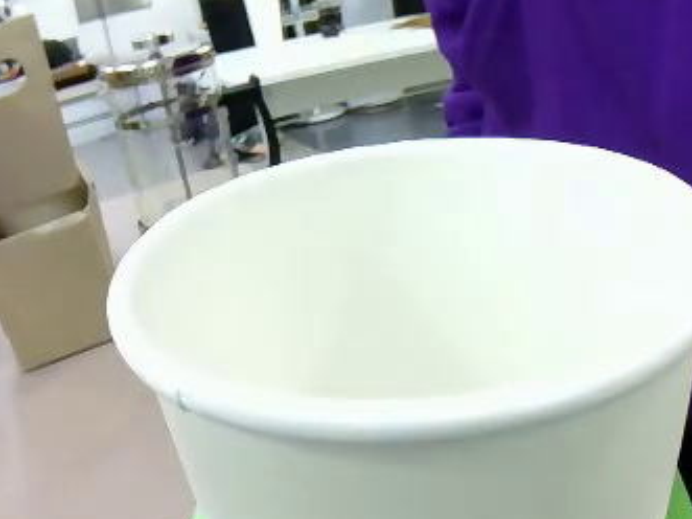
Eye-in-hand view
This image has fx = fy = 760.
Q1. i need the depth for the cup near (423, 375)
Report lengths in centimetres. A rough figure will do.
A1. roughly 14 centimeters

Q2. i need the depth for the spot at (210, 289)
Report lengths in centimetres. A rough figure will do.
A2. roughly 12 centimeters

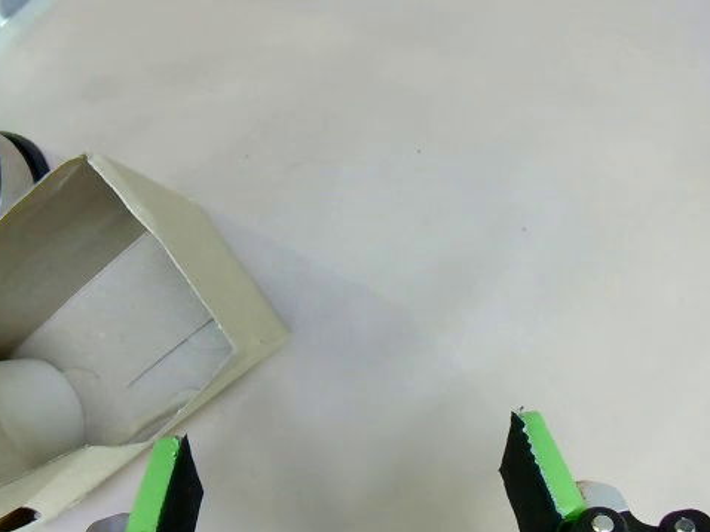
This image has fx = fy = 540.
Q3. i need the depth for the carrier near (126, 281)
Report lengths in centimetres. A rough figure will do.
A3. roughly 25 centimeters

Q4. i need the depth for the spot at (363, 274)
Report lengths in centimetres. A rough figure will do.
A4. roughly 24 centimeters

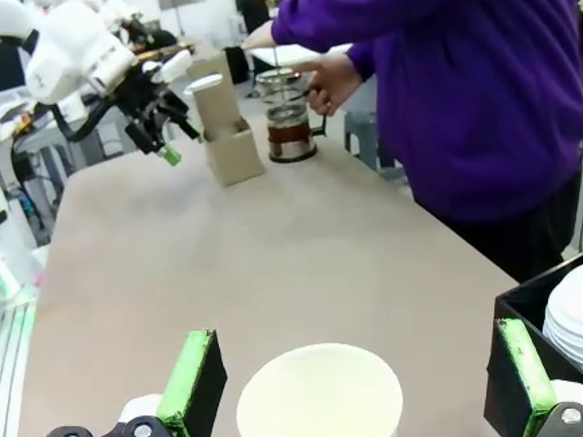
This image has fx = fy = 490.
Q5. i need the depth for the pitcher near (288, 125)
Report lengths in centimetres. A rough figure will do.
A5. roughly 93 centimeters

Q6. i need the depth for the spot at (309, 379)
Report lengths in centimetres. A rough figure will do.
A6. roughly 28 centimeters

